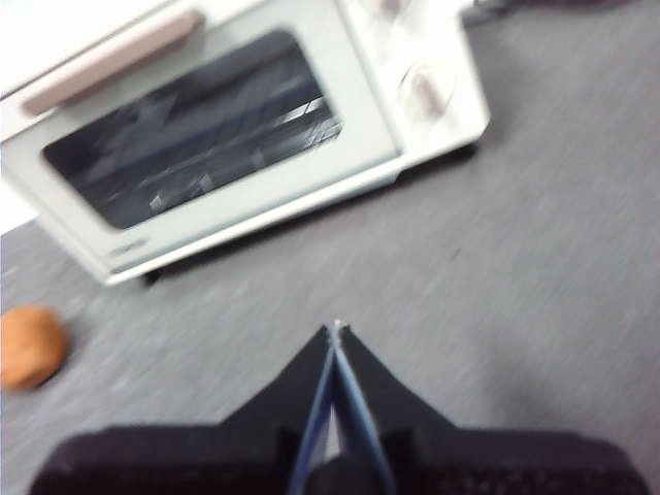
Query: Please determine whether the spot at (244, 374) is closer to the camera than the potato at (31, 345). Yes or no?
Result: Yes
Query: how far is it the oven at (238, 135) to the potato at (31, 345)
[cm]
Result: 24.5
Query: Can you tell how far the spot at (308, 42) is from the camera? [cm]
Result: 30.8
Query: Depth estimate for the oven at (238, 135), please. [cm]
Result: 35.1
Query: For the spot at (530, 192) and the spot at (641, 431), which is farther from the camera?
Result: spot at (530, 192)
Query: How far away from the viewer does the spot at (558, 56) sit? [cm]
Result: 44.5
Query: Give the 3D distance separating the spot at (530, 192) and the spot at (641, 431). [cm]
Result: 17.3
